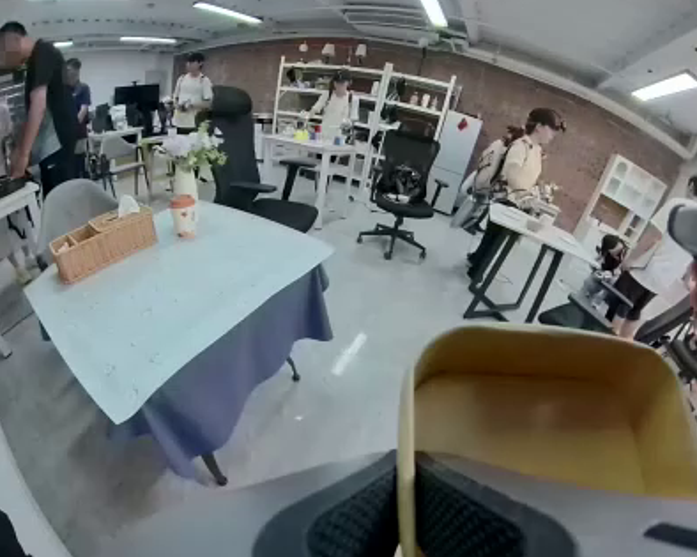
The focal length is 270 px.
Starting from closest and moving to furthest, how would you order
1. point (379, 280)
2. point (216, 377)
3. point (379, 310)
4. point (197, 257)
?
point (216, 377) < point (197, 257) < point (379, 310) < point (379, 280)

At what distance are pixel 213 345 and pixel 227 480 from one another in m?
0.694

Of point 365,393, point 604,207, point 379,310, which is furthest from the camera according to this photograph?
point 604,207

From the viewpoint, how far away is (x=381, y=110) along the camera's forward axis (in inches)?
151.13

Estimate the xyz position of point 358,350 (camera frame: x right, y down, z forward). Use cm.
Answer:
(4.6, 39.4, 142.3)

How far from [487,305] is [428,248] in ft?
3.278

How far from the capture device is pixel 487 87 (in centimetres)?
337.7

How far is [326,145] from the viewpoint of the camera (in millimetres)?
2388

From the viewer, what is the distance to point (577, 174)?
316.7cm

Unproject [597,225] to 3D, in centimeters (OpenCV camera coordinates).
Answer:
(362.3, -96.0, 296.1)

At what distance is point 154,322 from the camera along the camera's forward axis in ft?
1.712

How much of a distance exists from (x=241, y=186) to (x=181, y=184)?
477 mm

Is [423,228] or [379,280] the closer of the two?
[379,280]

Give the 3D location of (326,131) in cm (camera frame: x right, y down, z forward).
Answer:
(-26.0, -149.4, 265.6)

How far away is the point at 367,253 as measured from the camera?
2403 mm

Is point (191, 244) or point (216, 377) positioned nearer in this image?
point (216, 377)

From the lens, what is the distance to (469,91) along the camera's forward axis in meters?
3.512

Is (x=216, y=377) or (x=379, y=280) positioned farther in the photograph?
(x=379, y=280)

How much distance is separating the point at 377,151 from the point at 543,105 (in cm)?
267.2

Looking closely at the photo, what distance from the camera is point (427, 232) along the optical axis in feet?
10.137

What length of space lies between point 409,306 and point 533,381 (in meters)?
1.714

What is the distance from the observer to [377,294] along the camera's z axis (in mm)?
1891

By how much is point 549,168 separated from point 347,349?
13.877ft
